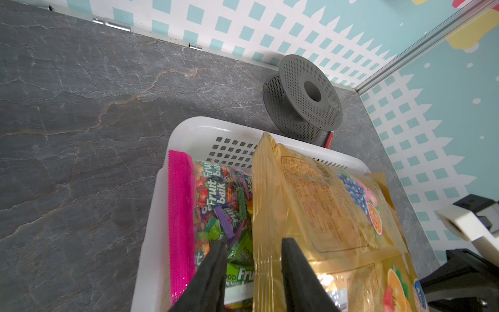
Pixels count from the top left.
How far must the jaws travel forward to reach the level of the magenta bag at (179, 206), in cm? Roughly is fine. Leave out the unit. 5
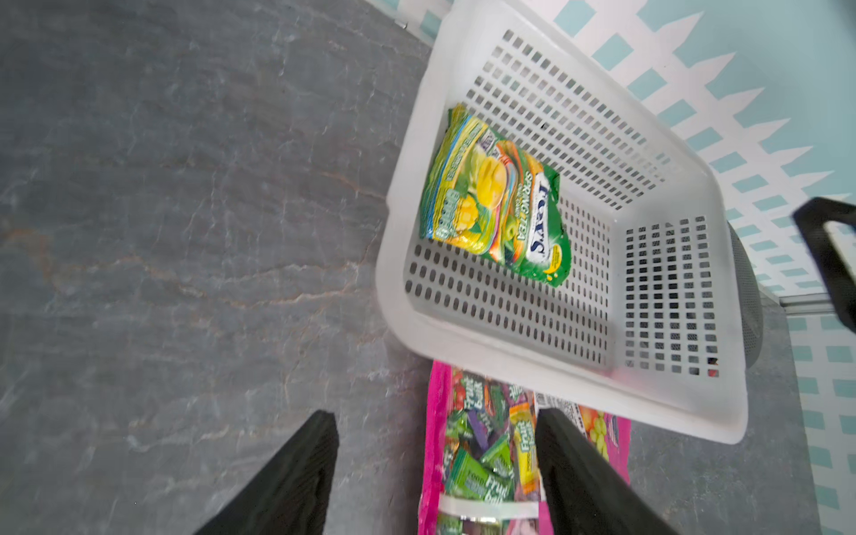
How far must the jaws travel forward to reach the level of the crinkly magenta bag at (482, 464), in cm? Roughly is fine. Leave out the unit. 7
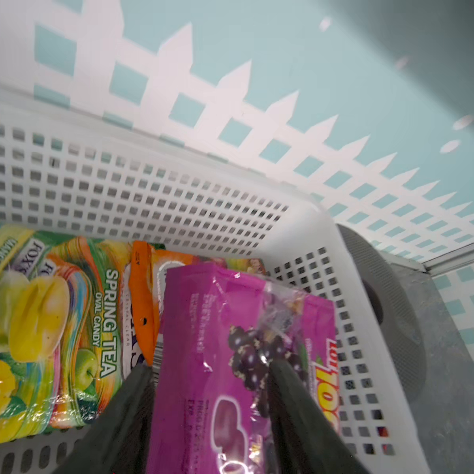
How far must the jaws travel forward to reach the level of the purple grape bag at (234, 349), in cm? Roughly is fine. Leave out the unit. 6
